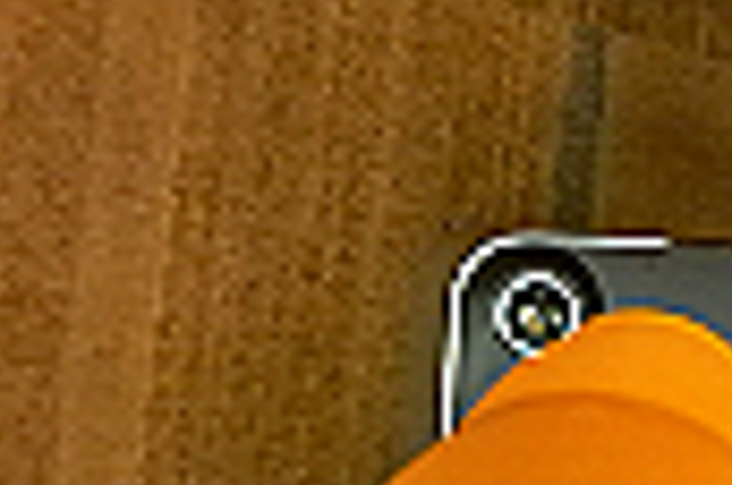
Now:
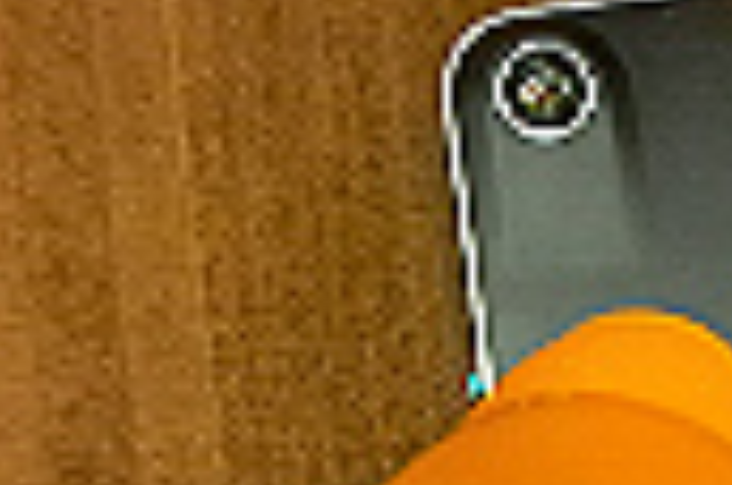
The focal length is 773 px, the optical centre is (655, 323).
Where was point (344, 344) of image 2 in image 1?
[279, 418]
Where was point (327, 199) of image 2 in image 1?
[294, 281]
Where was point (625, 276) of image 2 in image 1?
hidden
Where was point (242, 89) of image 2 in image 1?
[235, 164]
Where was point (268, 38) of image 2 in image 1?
[271, 124]
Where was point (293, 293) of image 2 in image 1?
[241, 360]
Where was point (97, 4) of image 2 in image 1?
[111, 56]
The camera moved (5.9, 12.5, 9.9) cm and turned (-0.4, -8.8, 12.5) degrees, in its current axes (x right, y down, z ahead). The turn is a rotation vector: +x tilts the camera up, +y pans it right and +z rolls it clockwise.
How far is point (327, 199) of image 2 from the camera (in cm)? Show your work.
In image 1: (294, 281)
Lens distortion: small
Without the rotation = (294, 281) rotated by (0.4, 8.8, -12.5) degrees = (428, 340)
Shift in y = 340 − 199 = 141 px
Pixels from centre = 340 − 323 = 17 px
Depth = (focal length × move down − pixels from centre × move ahead) / shift = (773 × 12.5 − 17 × 9.9) / 141 = (9662.5 − 168.3) / 141 = 9494.2 / 141 = 67.3 cm
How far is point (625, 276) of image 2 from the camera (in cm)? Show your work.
In image 1: hidden, so can't triangulate
Depth by eye ≈ 41.8 cm
